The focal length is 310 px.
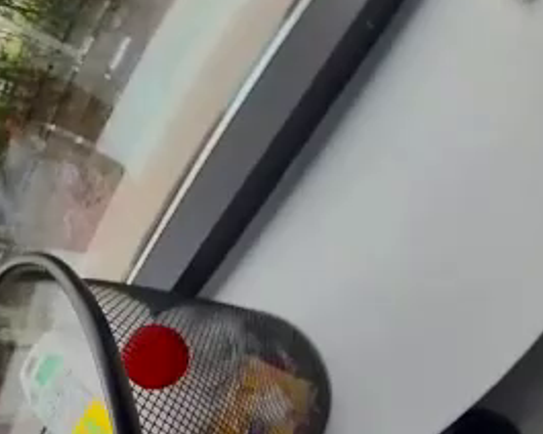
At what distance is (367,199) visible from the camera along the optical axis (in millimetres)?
335

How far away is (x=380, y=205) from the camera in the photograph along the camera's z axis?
328 millimetres

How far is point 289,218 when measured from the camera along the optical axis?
14.40 inches

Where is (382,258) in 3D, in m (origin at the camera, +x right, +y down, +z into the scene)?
(0.106, 0.036, 0.313)

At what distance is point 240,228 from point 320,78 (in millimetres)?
181

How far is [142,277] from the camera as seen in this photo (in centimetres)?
37.2

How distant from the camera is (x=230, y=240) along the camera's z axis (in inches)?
14.55

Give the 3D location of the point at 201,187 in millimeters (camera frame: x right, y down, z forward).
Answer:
(-78, -36, 367)

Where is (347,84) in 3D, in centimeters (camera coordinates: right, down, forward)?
(8.9, -14.7, 37.3)

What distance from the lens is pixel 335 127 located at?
36.9 centimetres

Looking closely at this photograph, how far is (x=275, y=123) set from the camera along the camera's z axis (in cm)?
34.6

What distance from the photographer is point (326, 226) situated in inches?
13.64

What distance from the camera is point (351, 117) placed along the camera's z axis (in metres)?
0.364
